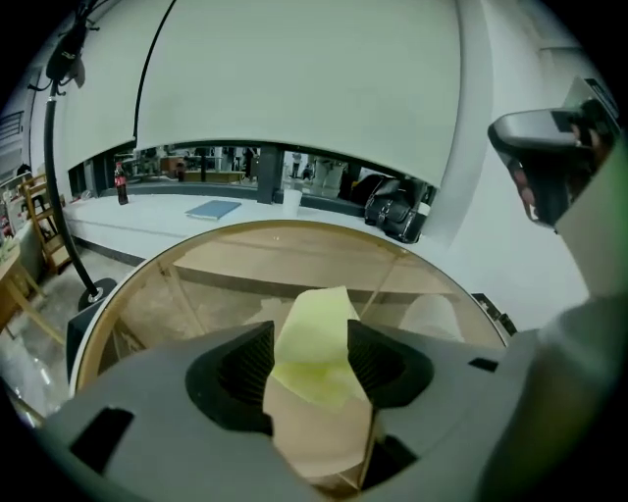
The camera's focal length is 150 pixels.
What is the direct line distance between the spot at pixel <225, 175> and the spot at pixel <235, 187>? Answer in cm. Straight-line distance, the spot at pixel <225, 175> to the spot at pixel <235, 187>: 121.4 centimetres.
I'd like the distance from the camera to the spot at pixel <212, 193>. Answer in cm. From the look of it, the spot at pixel <212, 193> is 70.1 centimetres from the camera.
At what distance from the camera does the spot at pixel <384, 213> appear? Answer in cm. From where the picture was taken, the spot at pixel <384, 213> is about 61.5 centimetres away.
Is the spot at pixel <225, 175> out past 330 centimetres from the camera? no
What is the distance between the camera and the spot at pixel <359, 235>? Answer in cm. From the viewpoint of this photo, the spot at pixel <359, 235> is 40.7 centimetres away.
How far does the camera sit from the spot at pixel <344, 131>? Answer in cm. From the lens, the spot at pixel <344, 131> is about 50.6 centimetres away.
